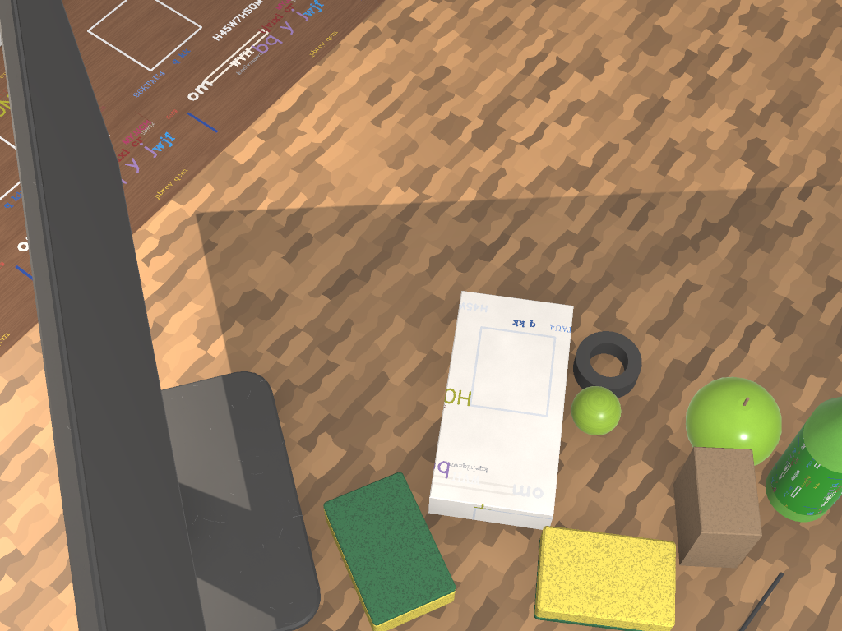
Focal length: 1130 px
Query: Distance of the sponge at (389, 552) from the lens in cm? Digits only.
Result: 83.9
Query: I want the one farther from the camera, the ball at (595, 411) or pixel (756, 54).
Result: pixel (756, 54)
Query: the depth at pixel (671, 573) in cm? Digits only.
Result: 83.9
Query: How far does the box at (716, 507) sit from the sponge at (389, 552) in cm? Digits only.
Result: 24.0
